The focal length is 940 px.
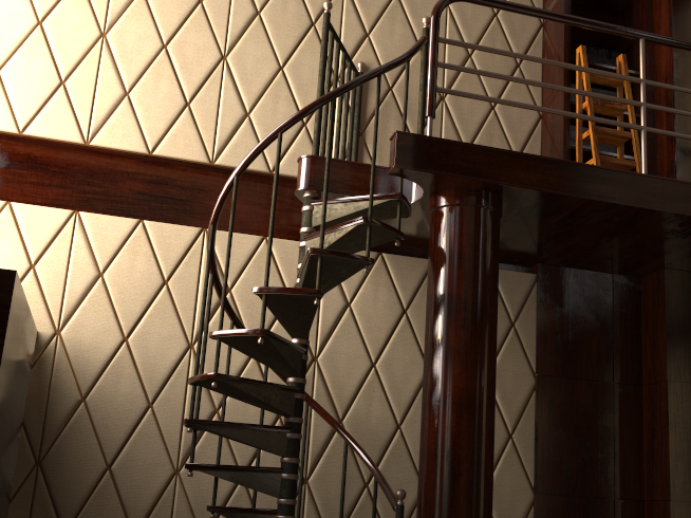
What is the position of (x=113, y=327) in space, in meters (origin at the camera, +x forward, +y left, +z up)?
(4.43, 1.08, -0.32)

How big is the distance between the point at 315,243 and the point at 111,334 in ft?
3.59

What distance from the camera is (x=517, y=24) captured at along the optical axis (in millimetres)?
5410

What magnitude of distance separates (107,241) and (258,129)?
96 cm

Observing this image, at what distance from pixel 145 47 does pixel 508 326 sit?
2364mm

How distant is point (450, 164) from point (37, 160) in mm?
2068

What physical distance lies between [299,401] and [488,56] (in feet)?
7.94

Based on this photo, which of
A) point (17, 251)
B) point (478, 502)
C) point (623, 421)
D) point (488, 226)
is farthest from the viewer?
point (623, 421)

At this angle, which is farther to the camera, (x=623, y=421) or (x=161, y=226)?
(x=623, y=421)

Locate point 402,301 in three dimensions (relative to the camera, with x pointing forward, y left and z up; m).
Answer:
(4.83, -0.29, -0.22)

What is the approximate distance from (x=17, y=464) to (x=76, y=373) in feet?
1.51

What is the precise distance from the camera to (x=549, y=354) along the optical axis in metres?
4.95

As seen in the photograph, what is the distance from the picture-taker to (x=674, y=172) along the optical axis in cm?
493

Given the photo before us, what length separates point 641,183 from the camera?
4120 millimetres

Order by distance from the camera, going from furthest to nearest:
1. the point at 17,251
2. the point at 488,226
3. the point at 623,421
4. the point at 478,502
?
1. the point at 623,421
2. the point at 17,251
3. the point at 488,226
4. the point at 478,502

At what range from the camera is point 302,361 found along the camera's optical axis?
13.2ft

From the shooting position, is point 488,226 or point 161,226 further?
point 161,226

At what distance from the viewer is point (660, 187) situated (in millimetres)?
4140

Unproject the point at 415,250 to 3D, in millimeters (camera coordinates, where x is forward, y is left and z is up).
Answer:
(4986, -376, 48)

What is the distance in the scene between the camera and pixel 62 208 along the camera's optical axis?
4.61 metres

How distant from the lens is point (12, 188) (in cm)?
457

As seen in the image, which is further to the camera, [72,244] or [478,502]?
[72,244]

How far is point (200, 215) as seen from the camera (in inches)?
188
